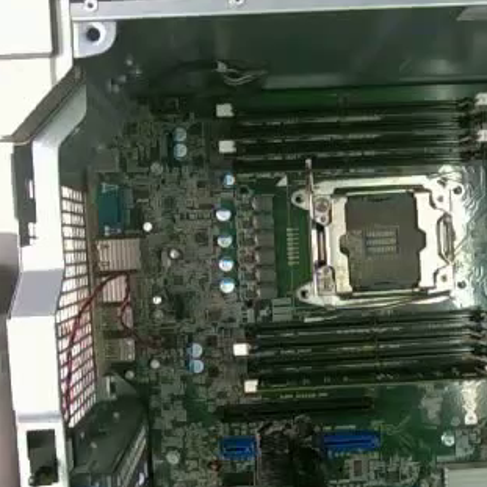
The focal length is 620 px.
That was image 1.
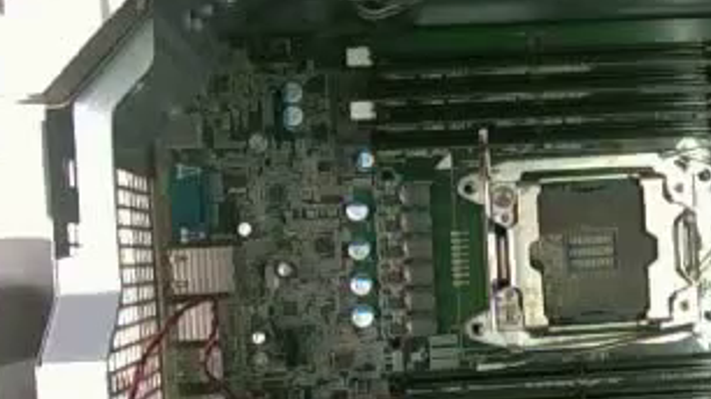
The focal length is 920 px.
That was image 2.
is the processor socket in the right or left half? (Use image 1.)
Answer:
right
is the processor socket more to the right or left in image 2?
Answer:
right
